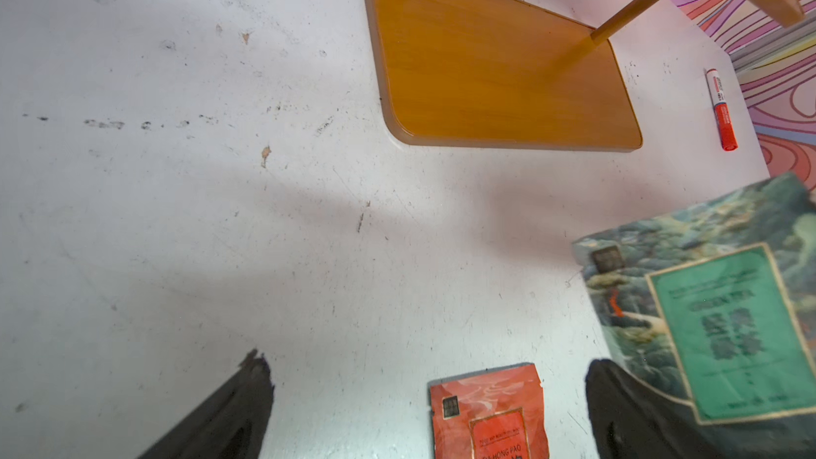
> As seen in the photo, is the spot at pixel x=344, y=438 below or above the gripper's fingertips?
The spot at pixel x=344, y=438 appears below the gripper's fingertips in the photo.
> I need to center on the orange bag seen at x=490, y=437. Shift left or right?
For the orange bag seen at x=490, y=437, it's right.
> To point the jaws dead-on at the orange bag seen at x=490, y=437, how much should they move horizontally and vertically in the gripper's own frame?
Shift 33 mm right and 101 mm down.
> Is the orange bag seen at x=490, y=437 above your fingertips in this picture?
No.
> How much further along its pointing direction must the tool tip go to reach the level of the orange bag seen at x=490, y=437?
I'd say 39 mm.
